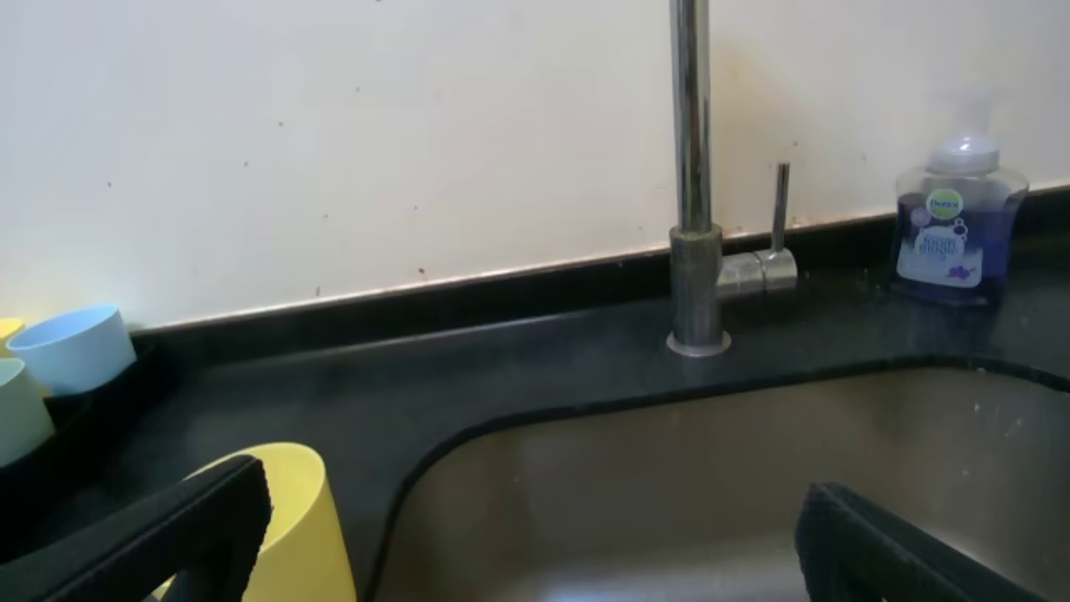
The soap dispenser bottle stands 4.5 inches high.
